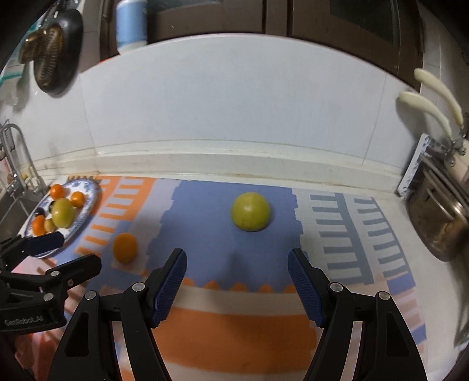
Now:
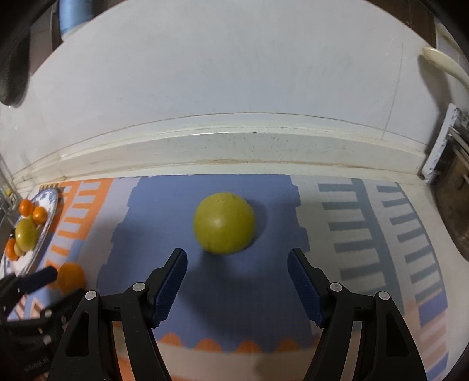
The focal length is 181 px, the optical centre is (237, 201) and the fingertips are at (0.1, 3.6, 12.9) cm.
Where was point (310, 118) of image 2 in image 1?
[309, 149]
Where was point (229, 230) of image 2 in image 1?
[256, 213]
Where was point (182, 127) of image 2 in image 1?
[216, 147]
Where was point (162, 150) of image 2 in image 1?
[198, 162]
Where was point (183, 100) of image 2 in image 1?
[220, 128]
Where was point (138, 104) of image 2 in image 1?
[184, 124]
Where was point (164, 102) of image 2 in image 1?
[206, 127]
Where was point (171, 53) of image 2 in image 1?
[217, 91]
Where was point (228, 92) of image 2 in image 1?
[253, 127]
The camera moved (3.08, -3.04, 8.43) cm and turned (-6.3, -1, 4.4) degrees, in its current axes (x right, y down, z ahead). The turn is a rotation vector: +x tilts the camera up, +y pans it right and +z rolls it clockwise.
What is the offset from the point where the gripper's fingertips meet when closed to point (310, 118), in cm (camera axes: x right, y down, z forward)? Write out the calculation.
In image 1: (309, 149)
Lens distortion: too large to triangulate
Depth by eye ≈ 19.2 cm
Right of the camera ≈ 9.0 cm
Down from the camera ≈ -10.2 cm
Offset = (right, down, depth) - fingertips = (9.0, -10.2, 19.2) - (0.1, 3.6, 12.9) = (8.9, -13.8, 6.3) cm
Between the fingers? no
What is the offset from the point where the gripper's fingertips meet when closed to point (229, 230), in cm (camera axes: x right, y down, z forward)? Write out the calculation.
In image 1: (256, 213)
Lens distortion: small
Without the rotation = (256, 213) rotated by (6.3, 1, -4.4) degrees = (259, 191)
Parallax in y = 191 - 230 = -39 px
Pixels from centre = 191 - 201 = -10 px
Depth = (focal length · move down - pixels from centre · move ahead) / parallax = (181 · (-3.04) - (-10) · 8.43) / (-39) = (-550.24 - (-84.3)) / (-39) = -465.94 / (-39) = 11.9 cm
Right of the camera = (x - centre x) · depth / focal length = (229 - 237) · 11.9 / 181 = -0.5 cm
Down from the camera = (y - centre y) · depth / focal length = (230 - 201) · 11.9 / 181 = 1.9 cm
Offset = (right, down, depth) - fingertips = (-0.5, 1.9, 11.9) - (0.1, 3.6, 12.9) = (-0.6, -1.7, -1.0) cm
Between the fingers? no
